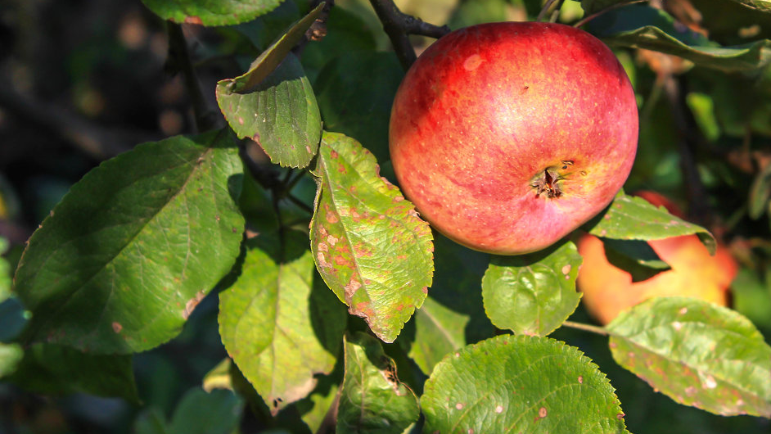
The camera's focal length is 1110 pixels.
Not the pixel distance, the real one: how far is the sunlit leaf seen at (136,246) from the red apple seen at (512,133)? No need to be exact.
12 cm

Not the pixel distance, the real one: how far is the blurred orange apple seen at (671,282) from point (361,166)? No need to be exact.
21 cm

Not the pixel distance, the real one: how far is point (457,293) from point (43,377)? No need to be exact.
15 cm

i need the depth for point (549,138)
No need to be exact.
30 cm

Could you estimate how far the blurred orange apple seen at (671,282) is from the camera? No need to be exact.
47 cm

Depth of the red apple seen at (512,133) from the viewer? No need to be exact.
30 cm

